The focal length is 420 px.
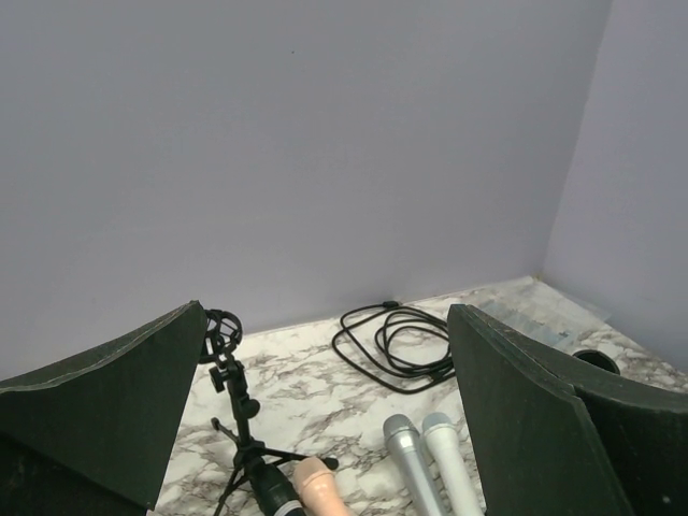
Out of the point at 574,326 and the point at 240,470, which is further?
the point at 574,326

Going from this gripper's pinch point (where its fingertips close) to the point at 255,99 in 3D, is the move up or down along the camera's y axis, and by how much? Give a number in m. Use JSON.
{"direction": "up", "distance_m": 0.268}

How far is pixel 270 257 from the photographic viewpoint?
76.5cm

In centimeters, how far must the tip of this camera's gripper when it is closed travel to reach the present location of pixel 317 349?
64.6

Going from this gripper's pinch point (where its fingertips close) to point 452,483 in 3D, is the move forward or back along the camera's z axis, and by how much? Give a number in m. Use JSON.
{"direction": "forward", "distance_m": 0.366}

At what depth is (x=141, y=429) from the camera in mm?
103

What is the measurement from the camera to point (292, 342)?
79.5 cm

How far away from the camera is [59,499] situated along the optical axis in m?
0.075

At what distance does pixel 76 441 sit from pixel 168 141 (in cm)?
62.0

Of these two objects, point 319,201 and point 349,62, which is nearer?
point 349,62

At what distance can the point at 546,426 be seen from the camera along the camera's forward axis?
0.079m

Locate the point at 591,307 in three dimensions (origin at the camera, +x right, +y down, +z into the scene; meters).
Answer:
(0.538, 0.098, 0.917)

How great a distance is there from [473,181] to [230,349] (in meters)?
0.602

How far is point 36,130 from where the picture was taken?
554 millimetres

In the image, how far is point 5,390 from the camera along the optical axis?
7.5 centimetres

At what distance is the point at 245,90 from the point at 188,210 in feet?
0.677

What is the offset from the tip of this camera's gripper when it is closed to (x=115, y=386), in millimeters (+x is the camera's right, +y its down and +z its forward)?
(-44, 8, -58)

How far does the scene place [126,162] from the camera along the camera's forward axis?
61.1cm

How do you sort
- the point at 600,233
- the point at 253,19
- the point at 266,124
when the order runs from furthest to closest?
the point at 600,233 → the point at 266,124 → the point at 253,19

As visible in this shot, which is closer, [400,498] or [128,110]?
[400,498]

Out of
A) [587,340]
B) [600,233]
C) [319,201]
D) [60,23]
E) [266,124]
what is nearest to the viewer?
[60,23]

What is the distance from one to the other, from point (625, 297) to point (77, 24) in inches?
41.30

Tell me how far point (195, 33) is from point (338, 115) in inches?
9.45

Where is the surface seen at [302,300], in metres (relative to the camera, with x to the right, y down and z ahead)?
(-0.087, 0.073, 0.831)

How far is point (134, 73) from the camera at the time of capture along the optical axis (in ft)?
1.860

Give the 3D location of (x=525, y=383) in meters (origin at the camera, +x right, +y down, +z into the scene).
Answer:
(0.037, 0.025, 0.088)

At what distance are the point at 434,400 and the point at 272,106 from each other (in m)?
0.530
